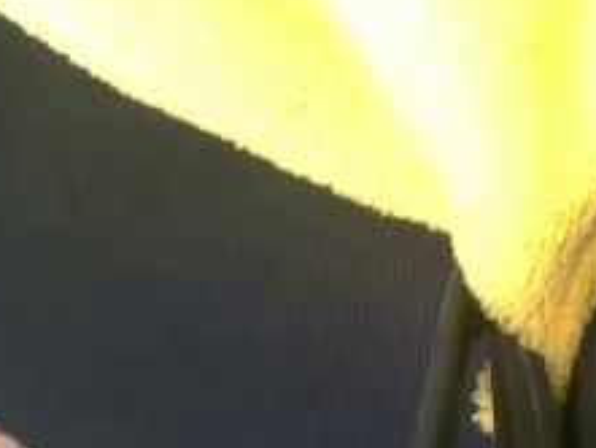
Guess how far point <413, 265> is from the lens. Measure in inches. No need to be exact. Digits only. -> 7
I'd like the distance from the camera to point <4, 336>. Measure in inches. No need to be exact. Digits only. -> 9
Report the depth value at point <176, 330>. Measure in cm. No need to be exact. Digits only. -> 20
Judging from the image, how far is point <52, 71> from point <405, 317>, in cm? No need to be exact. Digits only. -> 9
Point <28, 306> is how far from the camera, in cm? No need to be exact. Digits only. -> 22
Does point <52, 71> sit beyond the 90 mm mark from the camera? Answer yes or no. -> yes
